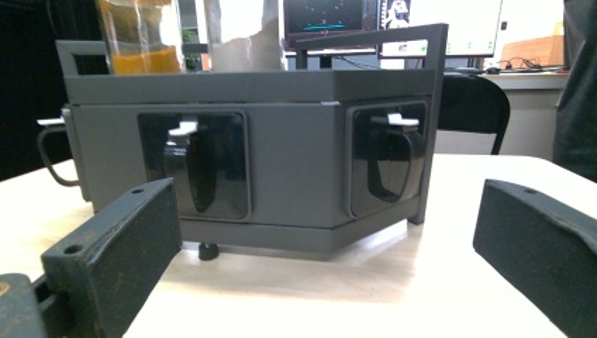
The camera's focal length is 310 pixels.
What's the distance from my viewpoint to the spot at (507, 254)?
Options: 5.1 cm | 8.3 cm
8.3 cm
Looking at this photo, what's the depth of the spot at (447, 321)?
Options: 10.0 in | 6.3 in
6.3 in
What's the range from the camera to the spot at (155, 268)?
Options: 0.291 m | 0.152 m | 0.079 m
0.079 m
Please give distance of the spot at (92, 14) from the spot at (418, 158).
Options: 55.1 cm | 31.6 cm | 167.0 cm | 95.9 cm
167.0 cm
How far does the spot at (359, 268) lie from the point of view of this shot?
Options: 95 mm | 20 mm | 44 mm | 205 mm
205 mm
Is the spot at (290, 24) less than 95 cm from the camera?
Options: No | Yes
No
